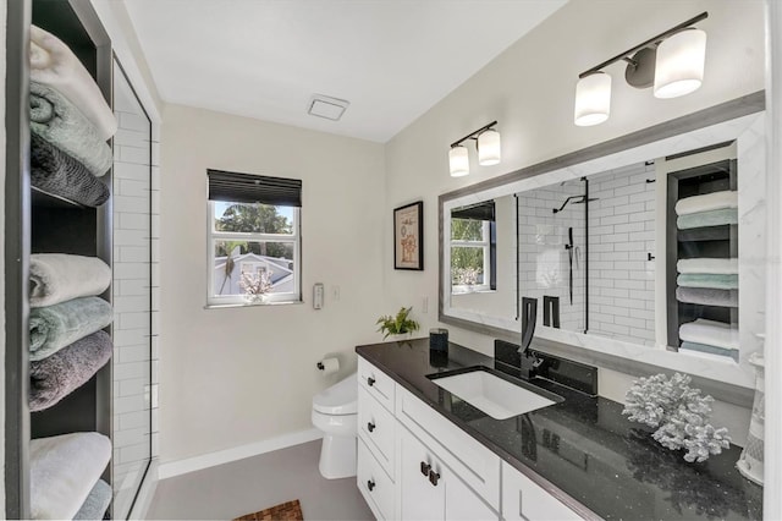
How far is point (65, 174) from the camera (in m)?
0.746
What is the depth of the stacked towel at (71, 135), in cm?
72.0
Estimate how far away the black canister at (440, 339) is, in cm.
184.1
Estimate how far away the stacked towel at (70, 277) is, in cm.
77.5
